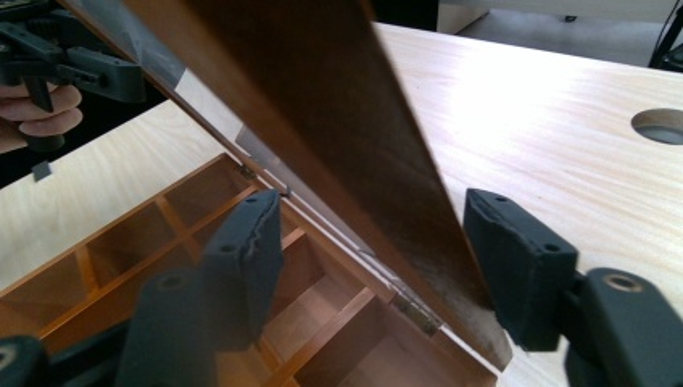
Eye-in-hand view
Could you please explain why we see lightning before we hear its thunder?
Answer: Light travels much faster than sound, so the flash reaches us first.
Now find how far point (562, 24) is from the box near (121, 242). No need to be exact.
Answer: 2.20 m.
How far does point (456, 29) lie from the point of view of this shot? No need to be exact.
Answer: 1.85 m.
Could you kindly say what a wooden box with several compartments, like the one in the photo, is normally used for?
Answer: It is normally used for storing small items and keeping them sorted.
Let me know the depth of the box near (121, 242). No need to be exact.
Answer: 0.27 m.
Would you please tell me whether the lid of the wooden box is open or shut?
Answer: It is open
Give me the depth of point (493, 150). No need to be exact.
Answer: 0.31 m.
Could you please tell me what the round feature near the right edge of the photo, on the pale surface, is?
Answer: A hole in the tabletop
